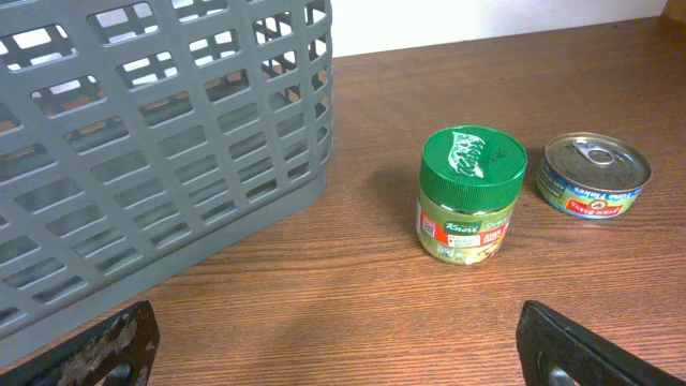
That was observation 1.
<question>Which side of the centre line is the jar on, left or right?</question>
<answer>Right.</answer>
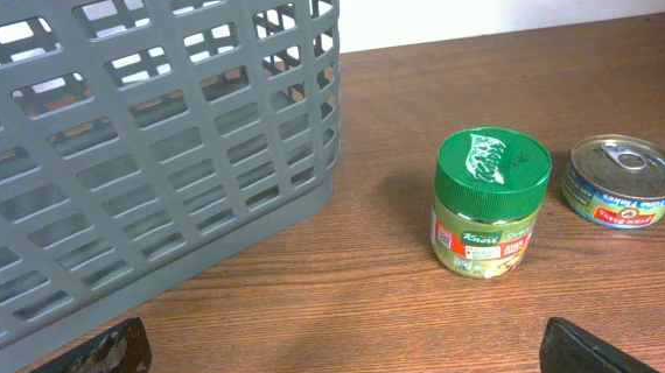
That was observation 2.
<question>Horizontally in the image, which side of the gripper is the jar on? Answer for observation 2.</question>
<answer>Right.</answer>
